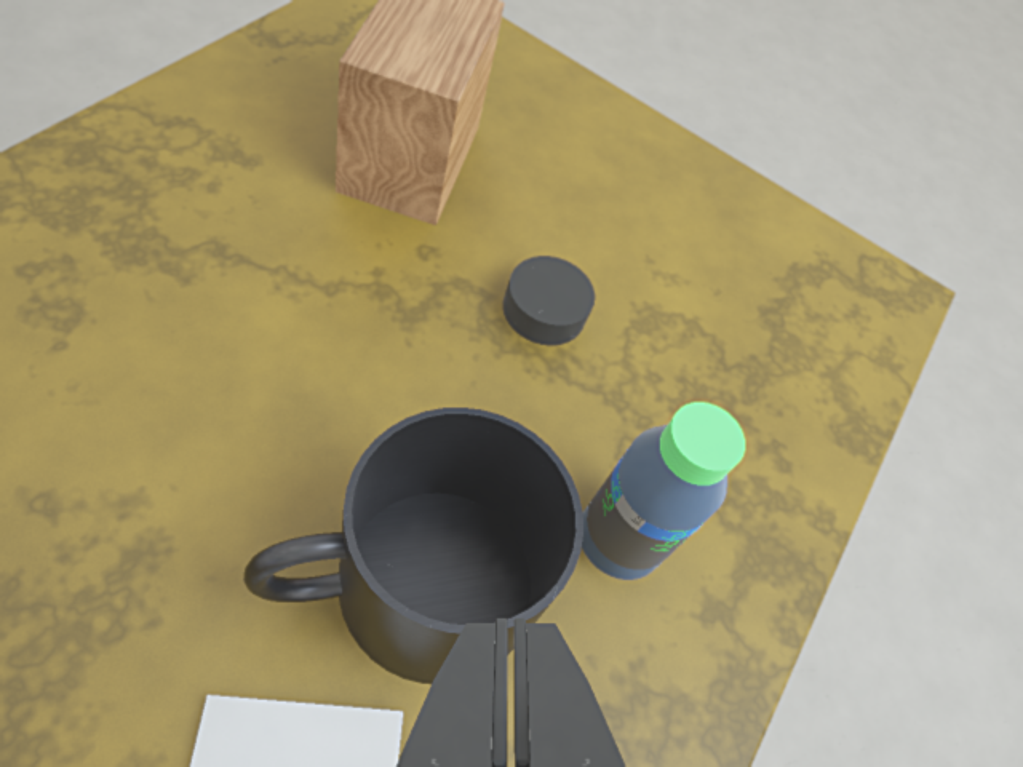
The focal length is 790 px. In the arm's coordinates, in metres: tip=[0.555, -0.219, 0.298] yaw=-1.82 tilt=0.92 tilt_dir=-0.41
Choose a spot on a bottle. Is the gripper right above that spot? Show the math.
Bottle: pixel (662, 491)
Spot straight below the gripper: below the picture
Error right in the picture: about 0.092 m
Error up in the picture: about 0.102 m
Picture right, in the arm's axes = (cos(yaw), sin(yaw)) = (cos(-1.82), sin(-1.82)) = (-0.247, -0.969)
Picture up, in the arm's axes = (-sin(yaw), cos(yaw)) = (0.969, -0.247)
Move = error right * picture right + error up * picture up = 0.092 * (-0.247, -0.969) + 0.102 * (0.969, -0.247) = (0.076, -0.114) m
New position = tip + move = (0.555, -0.219) + (0.076, -0.114) = (0.631, -0.333) m
Length of the move = sqrt(0.076^2 + (-0.114)^2) = 0.137 m
Lined up (within 0.02 m)? 0.137 >= 0.02, so no
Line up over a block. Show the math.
Block: pixel (413, 101)
Spot straight below the gripper: below the picture
Error right in the picture: about -0.023 m
Error up in the picture: about 0.312 m
Picture right, in the arm's axes = (cos(yaw), sin(yaw)) = (cos(-1.82), sin(-1.82)) = (-0.247, -0.969)
Picture up, in the arm's axes = (-sin(yaw), cos(yaw)) = (0.969, -0.247)
Move = error right * picture right + error up * picture up = -0.023 * (-0.247, -0.969) + 0.312 * (0.969, -0.247) = (0.308, -0.055) m
New position = tip + move = (0.555, -0.219) + (0.308, -0.055) = (0.863, -0.274) m
Length of the move = sqrt(0.308^2 + (-0.055)^2) = 0.313 m
Lined up already (within 0.02 m)? 0.313 >= 0.02, so no
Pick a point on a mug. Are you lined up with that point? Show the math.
Mug: pixel (438, 539)
Spot straight below the gripper: below the picture
Error right in the picture: about 0.011 m
Error up in the picture: about 0.105 m
Picture right, in the arm's axes = (cos(yaw), sin(yaw)) = (cos(-1.82), sin(-1.82)) = (-0.247, -0.969)
Picture up, in the arm's axes = (-sin(yaw), cos(yaw)) = (0.969, -0.247)
Move = error right * picture right + error up * picture up = 0.011 * (-0.247, -0.969) + 0.105 * (0.969, -0.247) = (0.099, -0.037) m
New position = tip + move = (0.555, -0.219) + (0.099, -0.037) = (0.654, -0.256) m
Length of the move = sqrt(0.099^2 + (-0.037)^2) = 0.106 m
Lined up (within 0.02 m)? 0.106 >= 0.02, so no
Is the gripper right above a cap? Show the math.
Cap: pixel (547, 301)
Spot straight below the gripper: below the picture
Error right in the picture: about 0.063 m
Error up in the picture: about 0.243 m
Picture right, in the arm's axes = (cos(yaw), sin(yaw)) = (cos(-1.82), sin(-1.82)) = (-0.247, -0.969)
Picture up, in the arm's axes = (-sin(yaw), cos(yaw)) = (0.969, -0.247)
Move = error right * picture right + error up * picture up = 0.063 * (-0.247, -0.969) + 0.243 * (0.969, -0.247) = (0.220, -0.121) m
New position = tip + move = (0.555, -0.219) + (0.220, -0.121) = (0.775, -0.340) m
Length of the move = sqrt(0.220^2 + (-0.121)^2) = 0.251 m
Lined up (within 0.02 m)? 0.251 >= 0.02, so no
